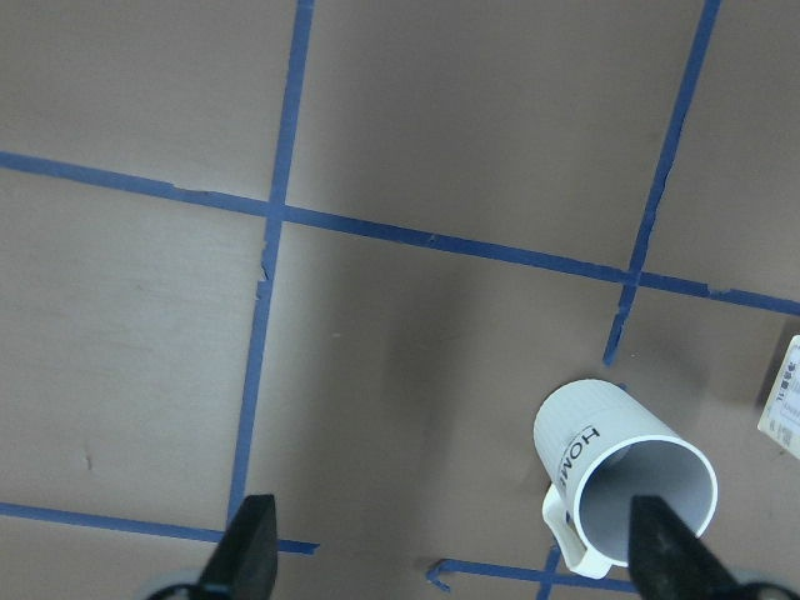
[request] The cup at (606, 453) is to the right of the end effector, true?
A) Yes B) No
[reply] A
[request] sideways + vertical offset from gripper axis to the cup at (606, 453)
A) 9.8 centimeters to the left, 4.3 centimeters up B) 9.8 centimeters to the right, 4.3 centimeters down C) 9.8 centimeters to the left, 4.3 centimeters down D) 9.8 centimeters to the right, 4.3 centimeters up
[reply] B
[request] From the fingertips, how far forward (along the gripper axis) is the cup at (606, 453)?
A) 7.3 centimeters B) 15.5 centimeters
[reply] B
